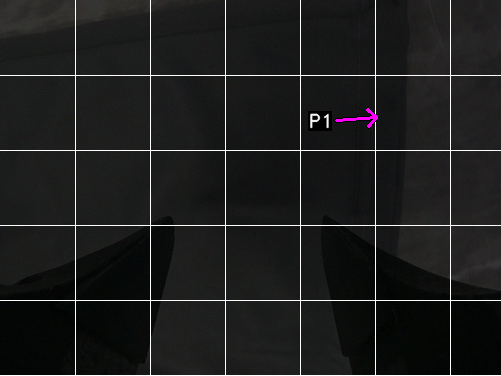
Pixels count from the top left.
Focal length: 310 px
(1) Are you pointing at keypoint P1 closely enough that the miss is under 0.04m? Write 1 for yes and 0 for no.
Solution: 0
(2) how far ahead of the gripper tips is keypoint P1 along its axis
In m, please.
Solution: 0.036
